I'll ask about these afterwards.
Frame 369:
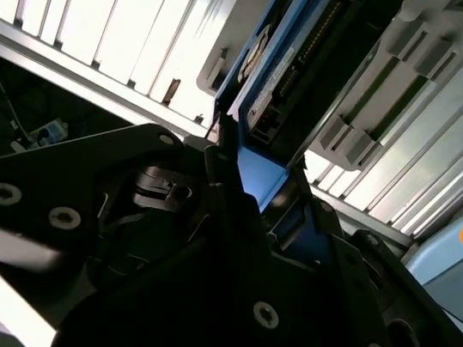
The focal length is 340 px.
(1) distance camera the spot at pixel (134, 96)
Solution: around 0.361 m
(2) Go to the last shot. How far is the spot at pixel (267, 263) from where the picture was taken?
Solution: around 0.077 m
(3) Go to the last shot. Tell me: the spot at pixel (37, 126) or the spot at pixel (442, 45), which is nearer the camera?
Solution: the spot at pixel (442, 45)
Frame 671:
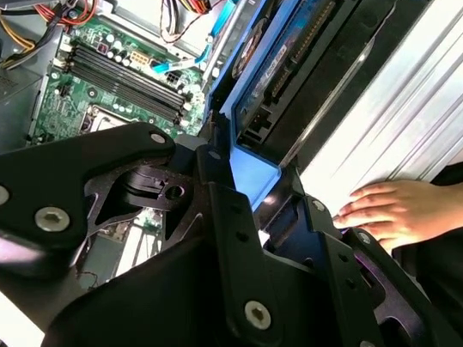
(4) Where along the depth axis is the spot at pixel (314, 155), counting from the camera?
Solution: around 0.270 m
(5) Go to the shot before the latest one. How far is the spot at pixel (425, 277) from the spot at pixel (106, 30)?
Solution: around 0.470 m
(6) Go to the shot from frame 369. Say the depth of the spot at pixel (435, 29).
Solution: around 0.313 m
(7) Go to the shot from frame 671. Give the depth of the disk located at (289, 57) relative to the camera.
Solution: around 0.127 m
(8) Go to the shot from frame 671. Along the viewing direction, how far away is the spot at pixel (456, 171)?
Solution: around 0.651 m
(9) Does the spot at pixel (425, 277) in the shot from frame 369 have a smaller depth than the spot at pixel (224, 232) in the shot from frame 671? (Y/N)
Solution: N
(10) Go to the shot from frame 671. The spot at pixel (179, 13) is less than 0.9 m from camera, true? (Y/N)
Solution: Y
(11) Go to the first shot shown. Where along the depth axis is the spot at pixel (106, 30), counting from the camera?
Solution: around 0.328 m
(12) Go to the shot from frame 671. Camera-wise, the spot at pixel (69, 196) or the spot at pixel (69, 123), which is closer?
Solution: the spot at pixel (69, 196)
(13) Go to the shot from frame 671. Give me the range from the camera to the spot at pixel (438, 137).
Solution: around 0.461 m
